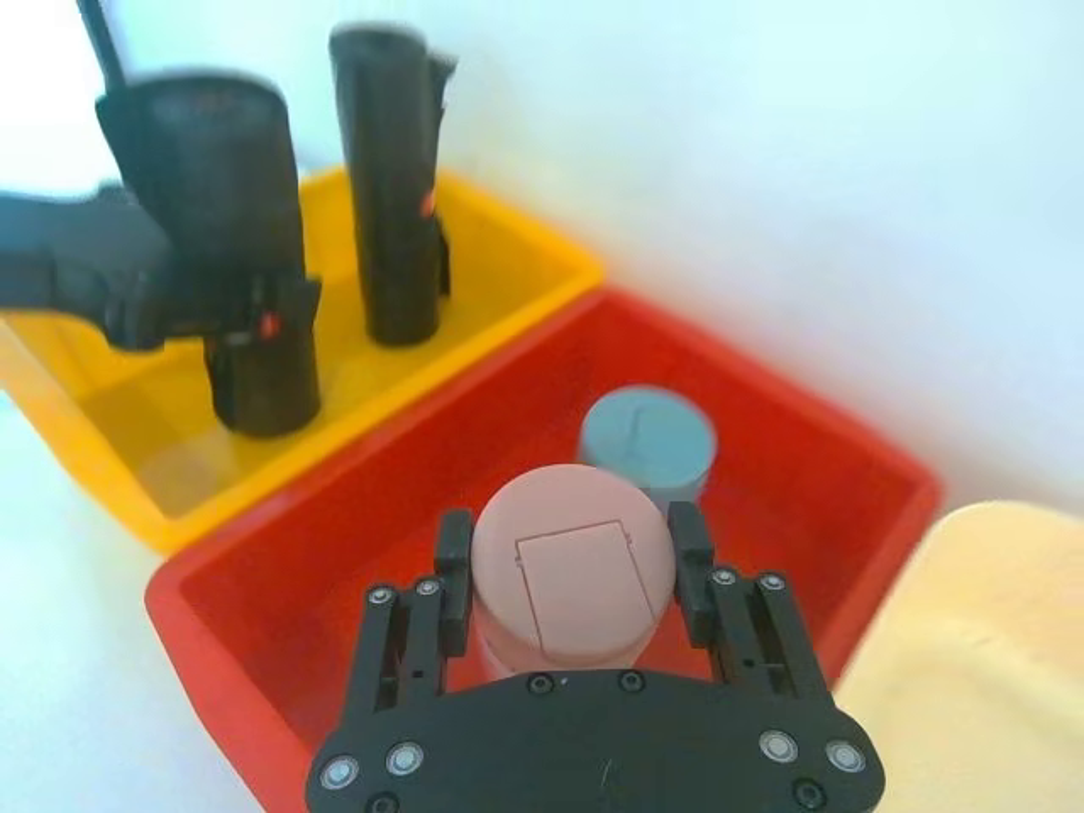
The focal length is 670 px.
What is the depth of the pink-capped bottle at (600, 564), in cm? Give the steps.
True span ≈ 4.8 cm
Edges: (473, 570), (675, 562)
Apparent span = sqrt((675 - 473)^2 + (570 - 562)^2) = 202 px
Distance from the camera = focal length * true span / apparent span = 670 * 4.8 / 202 = 15.9 cm
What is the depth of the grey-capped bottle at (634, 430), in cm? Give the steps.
True span ≈ 4.8 cm
Edges: (593, 406), (707, 472)
Apparent span = sqrt((707 - 593)^2 + (472 - 406)^2) = 132 px
Distance from the camera = focal length * true span / apparent span = 670 * 4.8 / 132 = 24.4 cm
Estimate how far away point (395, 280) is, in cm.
34.9
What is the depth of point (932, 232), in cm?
25.4
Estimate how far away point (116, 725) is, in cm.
24.0
